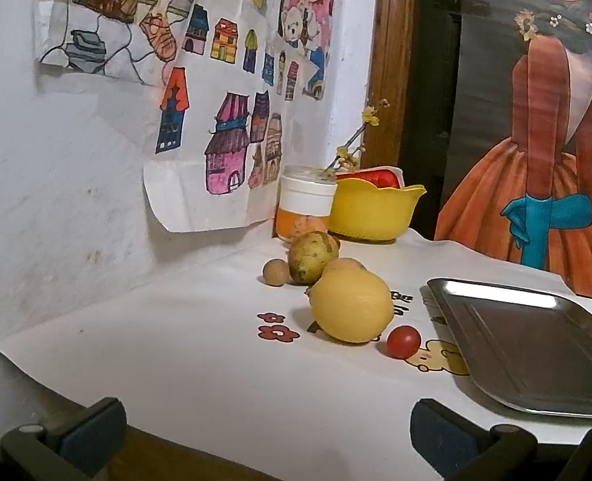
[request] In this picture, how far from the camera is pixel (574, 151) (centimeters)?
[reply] 95.6 cm.
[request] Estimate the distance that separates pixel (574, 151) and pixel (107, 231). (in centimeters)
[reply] 108.2 cm.
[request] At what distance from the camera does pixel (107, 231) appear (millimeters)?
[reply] 334 mm.
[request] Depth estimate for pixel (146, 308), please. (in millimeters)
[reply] 330 mm.
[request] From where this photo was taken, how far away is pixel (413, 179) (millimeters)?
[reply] 1086 mm.
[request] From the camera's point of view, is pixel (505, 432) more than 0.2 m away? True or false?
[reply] False.
